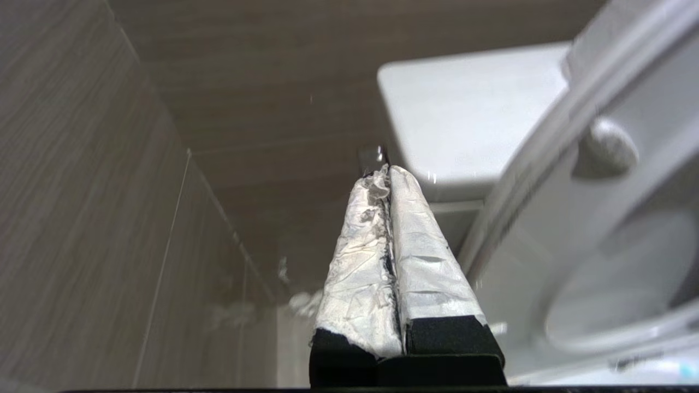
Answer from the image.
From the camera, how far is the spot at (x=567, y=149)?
I'd say 21.8cm.

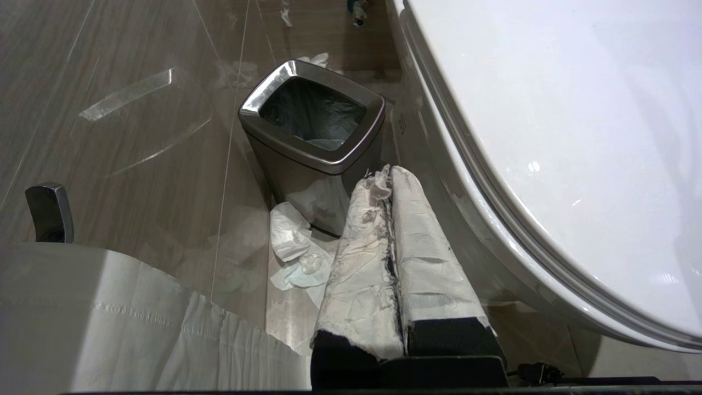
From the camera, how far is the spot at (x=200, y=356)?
I'd say 22.0cm.

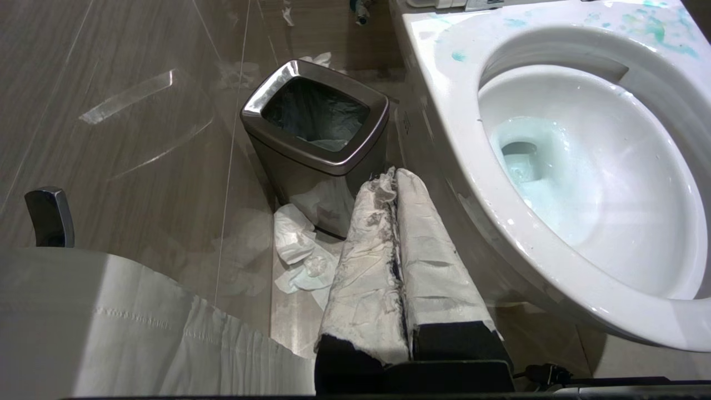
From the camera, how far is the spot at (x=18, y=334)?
I'd say 13.1cm.

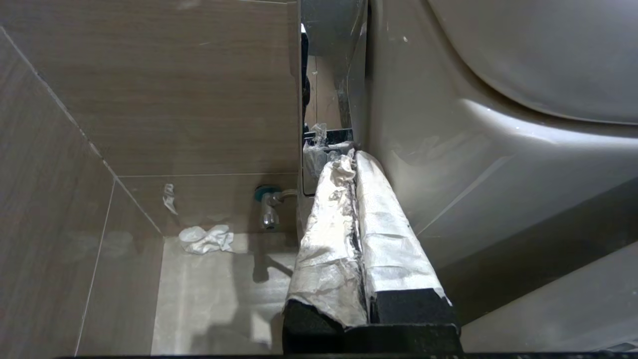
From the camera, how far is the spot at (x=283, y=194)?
I'd say 62.1cm.

